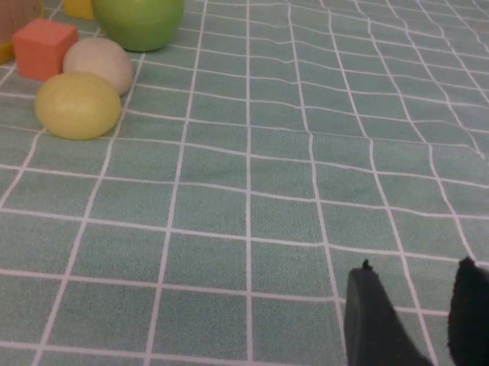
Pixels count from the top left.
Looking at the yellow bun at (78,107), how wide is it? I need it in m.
0.055 metres
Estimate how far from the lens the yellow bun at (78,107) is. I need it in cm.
29.9 centimetres
